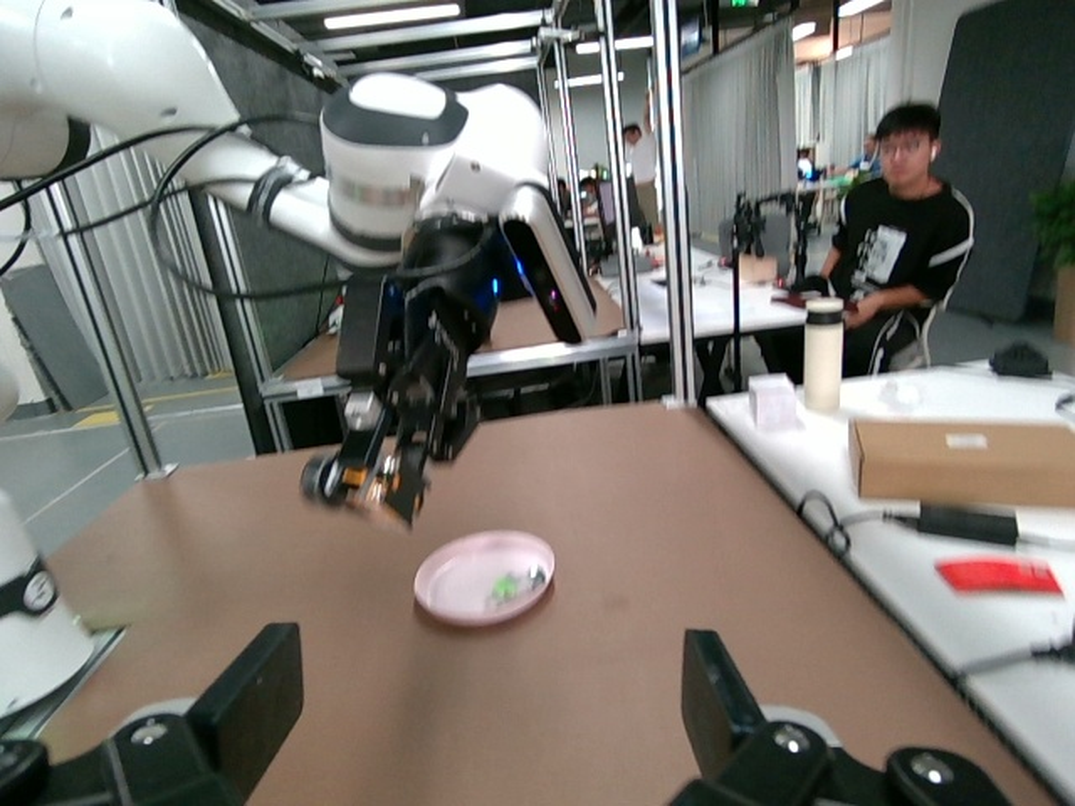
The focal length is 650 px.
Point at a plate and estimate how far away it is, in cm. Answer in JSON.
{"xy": [487, 578], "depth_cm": 86.4}
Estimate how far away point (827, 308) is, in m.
1.25
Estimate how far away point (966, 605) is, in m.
0.72
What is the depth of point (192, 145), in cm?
48.3
